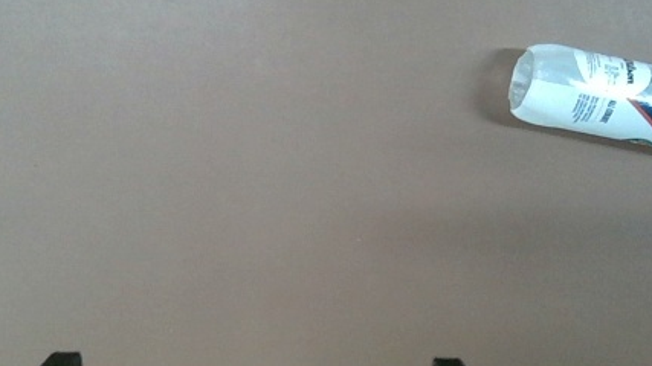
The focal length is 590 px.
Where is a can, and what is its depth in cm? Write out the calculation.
Location: (584, 92)
Opposite edges: (635, 142), (650, 64)
Size in the image = sqrt((650 - 635)^2 + (142 - 64)^2) = 79 px
Actual size ≈ 7.1 cm
Depth = focal length * actual size / size in the image = 590 * 7.1 / 79 = 53.0 cm
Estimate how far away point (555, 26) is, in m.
0.581
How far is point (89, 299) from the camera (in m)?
0.661
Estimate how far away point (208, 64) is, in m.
0.605
